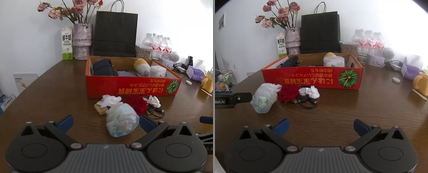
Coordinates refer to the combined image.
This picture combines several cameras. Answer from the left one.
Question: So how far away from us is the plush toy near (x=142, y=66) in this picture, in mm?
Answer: 399 mm

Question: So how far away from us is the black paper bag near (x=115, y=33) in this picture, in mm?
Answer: 563 mm

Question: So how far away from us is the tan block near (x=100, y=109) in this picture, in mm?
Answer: 241 mm

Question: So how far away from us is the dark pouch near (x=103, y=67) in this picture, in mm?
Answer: 345 mm

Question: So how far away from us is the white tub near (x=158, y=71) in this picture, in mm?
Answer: 306 mm

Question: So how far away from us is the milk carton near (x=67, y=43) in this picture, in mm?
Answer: 607 mm

